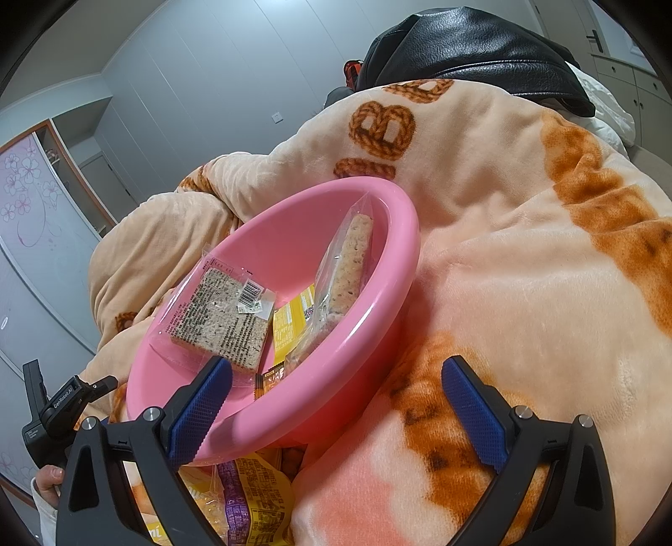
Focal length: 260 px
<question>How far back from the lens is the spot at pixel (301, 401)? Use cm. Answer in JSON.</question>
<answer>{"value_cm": 7.4}</answer>
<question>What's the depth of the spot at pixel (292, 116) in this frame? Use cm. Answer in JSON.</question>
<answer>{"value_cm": 149.5}</answer>
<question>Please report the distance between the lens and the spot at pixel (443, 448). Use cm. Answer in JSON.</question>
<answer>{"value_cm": 6.6}</answer>
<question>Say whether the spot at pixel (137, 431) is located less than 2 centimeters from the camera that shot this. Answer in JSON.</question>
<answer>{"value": false}</answer>
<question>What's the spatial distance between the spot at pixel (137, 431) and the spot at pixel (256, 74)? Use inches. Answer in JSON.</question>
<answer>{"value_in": 77.3}</answer>
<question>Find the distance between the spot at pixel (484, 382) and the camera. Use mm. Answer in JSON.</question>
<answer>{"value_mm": 72}</answer>
